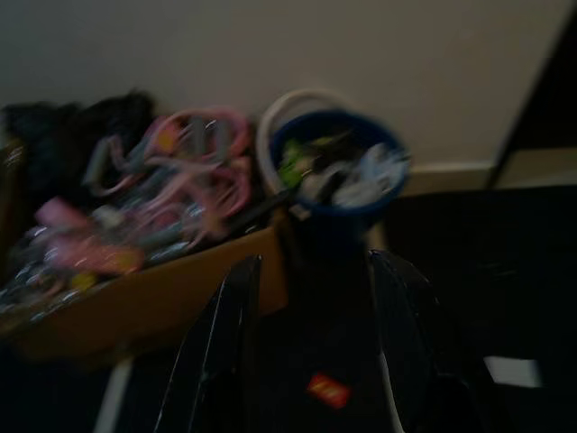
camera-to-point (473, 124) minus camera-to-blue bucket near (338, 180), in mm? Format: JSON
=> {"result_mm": 134}
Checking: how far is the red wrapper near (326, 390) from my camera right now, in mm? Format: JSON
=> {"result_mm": 773}
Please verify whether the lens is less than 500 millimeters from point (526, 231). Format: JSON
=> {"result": false}
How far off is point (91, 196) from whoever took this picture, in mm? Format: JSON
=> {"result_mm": 719}
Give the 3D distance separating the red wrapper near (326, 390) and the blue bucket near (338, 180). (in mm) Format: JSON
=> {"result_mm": 445}
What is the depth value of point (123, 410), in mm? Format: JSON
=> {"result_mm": 790}
